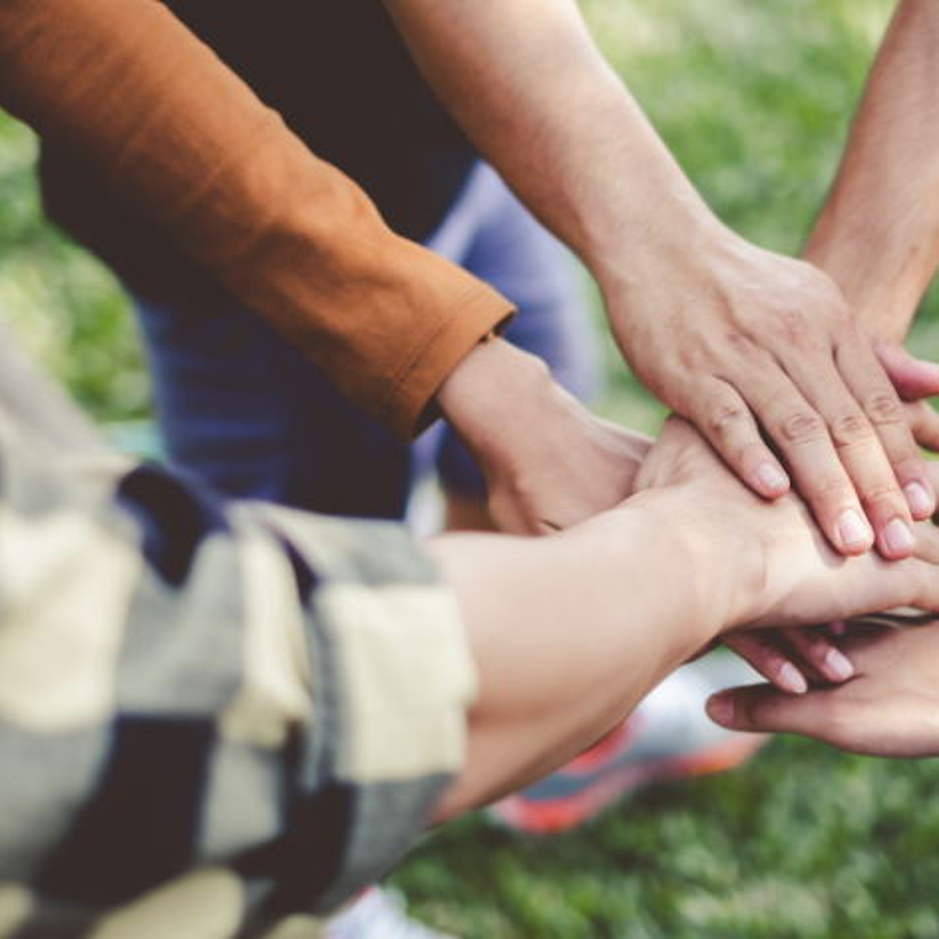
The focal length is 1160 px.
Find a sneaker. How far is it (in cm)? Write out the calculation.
Position in the image: (641, 751)
Edges: (510, 826), (760, 679)
Size in the image = √((760 − 510)² + (826 − 679)²) = 290 px
Real size ≈ 23.5 cm
Distance = focal length × real size / size in the image = 1160 × 23.5 / 290 = 94.0 cm
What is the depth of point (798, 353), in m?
0.604
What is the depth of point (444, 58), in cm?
61.5
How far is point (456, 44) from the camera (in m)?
0.612
